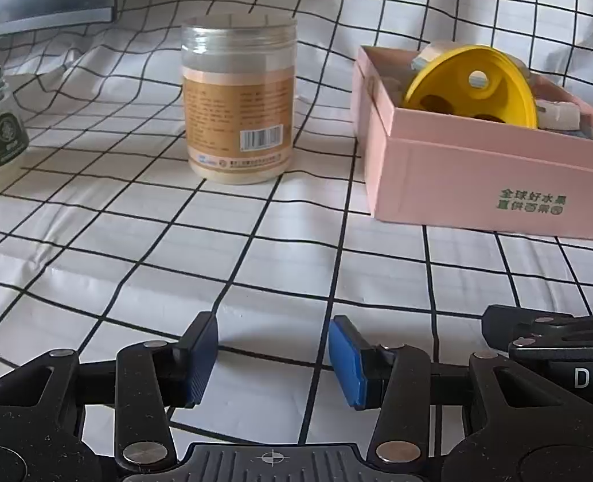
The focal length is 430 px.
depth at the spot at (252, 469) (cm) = 5.8
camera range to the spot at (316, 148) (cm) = 32.2
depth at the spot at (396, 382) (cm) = 8.5
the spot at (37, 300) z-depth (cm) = 17.2
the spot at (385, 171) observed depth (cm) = 22.6
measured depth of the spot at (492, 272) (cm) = 21.3
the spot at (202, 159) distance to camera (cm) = 26.7
